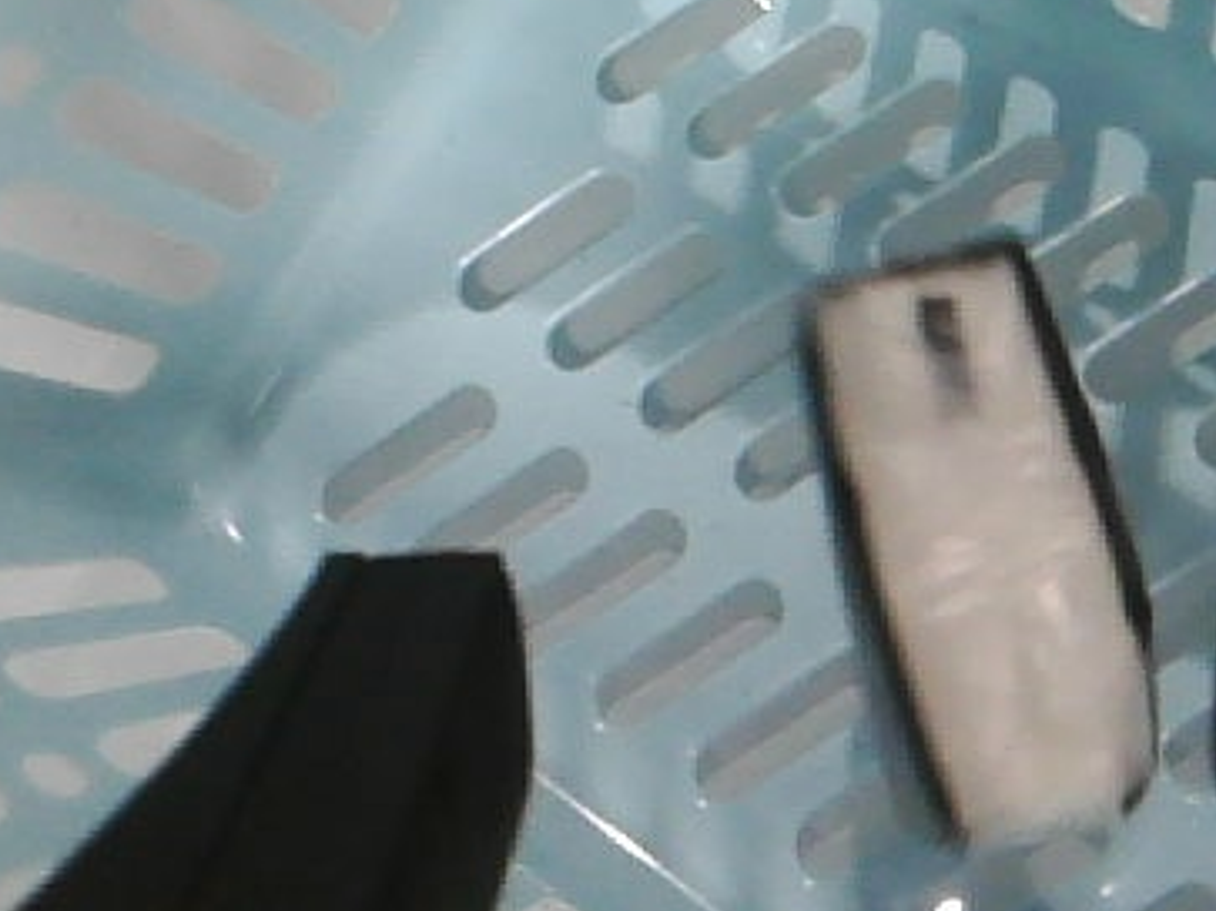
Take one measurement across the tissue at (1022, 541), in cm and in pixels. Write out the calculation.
True span ≈ 3.2 cm
Opposite edges: (842, 584), (1122, 518)
Apparent span = √((1122 - 842)² + (584 - 518)²) = 288 px
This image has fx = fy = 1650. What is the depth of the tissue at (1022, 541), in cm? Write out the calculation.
Depth = focal length · true span / apparent span = 1650 · 3.2 / 288 = 18.3 cm
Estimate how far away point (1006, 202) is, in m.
0.30
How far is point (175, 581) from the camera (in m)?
0.30
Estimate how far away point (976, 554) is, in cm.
17.8
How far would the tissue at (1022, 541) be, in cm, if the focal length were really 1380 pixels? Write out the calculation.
Depth = focal length · true span / apparent span = 1380 · 3.2 / 288 = 15.3 cm
